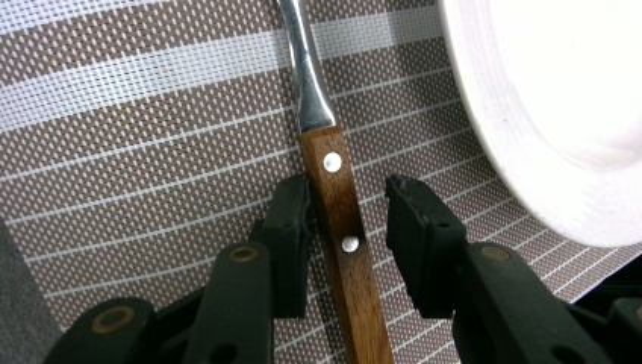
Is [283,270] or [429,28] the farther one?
[429,28]

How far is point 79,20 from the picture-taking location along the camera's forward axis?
7.9cm

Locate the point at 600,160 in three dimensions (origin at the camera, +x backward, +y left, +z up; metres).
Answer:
(-0.133, -0.114, 0.009)

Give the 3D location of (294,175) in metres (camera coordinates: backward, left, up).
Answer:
(-0.097, 0.008, 0.002)

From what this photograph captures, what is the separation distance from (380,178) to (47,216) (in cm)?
9.9

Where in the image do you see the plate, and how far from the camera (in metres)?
(560, 114), 0.140 metres

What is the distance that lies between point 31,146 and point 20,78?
16 millimetres

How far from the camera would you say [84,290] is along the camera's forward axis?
0.089 metres

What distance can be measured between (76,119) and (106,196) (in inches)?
0.82

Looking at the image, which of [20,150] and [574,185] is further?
[574,185]

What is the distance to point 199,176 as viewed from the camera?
0.314 ft

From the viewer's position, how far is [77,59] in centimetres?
8.0

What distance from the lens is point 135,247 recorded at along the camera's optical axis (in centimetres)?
9.2

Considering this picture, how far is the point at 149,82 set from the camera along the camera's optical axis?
0.087 meters

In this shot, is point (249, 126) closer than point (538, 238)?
Yes

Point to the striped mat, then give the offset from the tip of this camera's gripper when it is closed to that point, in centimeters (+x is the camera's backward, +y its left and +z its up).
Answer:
(150,114), offset (2.4, 5.5, 2.5)

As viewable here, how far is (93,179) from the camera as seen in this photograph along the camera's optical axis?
0.279 ft

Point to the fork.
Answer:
[338,228]

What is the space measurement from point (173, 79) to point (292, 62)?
0.112 ft

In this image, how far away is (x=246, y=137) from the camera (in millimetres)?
99
